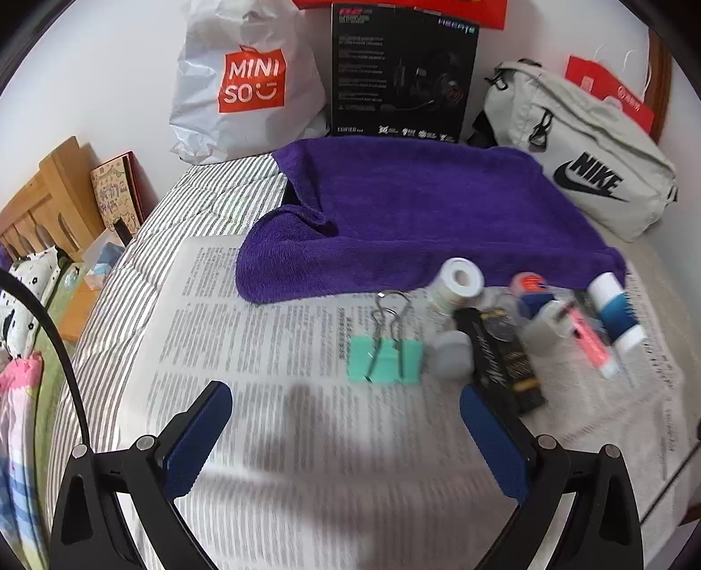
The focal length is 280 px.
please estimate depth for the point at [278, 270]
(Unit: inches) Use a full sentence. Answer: The range from the camera to the point at [278, 270] is 6.9 inches.
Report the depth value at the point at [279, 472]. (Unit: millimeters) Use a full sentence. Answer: Looking through the camera, the point at [279, 472] is about 113 millimeters away.
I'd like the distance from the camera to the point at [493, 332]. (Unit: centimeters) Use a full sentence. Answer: In this image, the depth of the point at [493, 332] is roughly 16.2 centimeters.
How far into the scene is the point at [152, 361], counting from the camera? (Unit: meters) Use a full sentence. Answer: Measured from the camera, the point at [152, 361] is 0.149 meters away.
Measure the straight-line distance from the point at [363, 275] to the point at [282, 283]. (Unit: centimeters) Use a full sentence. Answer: The Euclidean distance from the point at [363, 275] to the point at [282, 283] measures 5.4 centimeters.
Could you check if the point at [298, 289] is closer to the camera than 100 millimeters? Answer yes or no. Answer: no
